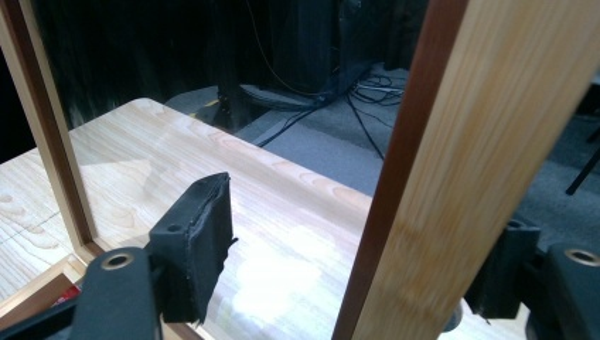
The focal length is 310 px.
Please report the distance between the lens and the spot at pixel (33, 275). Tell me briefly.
11.7 inches or so.
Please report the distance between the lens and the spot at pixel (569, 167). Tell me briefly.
51.7 inches or so.
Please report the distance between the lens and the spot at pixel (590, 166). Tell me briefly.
46.3 inches or so.
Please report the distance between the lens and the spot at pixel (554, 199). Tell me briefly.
46.8 inches or so.
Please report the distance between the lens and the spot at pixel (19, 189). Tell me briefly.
15.2 inches or so.
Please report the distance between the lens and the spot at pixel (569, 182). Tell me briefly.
49.3 inches or so.
